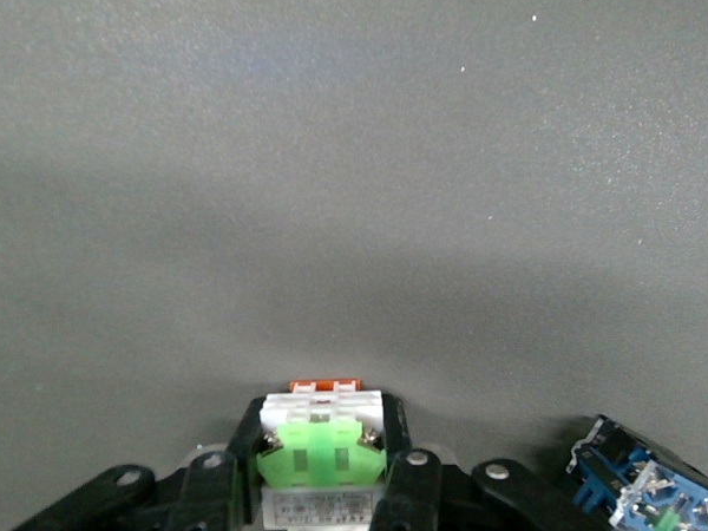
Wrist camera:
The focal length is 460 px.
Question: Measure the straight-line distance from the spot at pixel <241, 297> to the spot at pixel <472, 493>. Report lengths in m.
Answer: About 0.089 m.

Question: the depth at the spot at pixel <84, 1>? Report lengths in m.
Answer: About 0.133 m.

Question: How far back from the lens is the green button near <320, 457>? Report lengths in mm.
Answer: About 127 mm.

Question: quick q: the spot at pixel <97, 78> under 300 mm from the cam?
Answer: Yes.

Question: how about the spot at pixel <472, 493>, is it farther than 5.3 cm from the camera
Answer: Yes.

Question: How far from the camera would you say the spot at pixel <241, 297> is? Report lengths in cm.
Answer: About 15.0 cm.

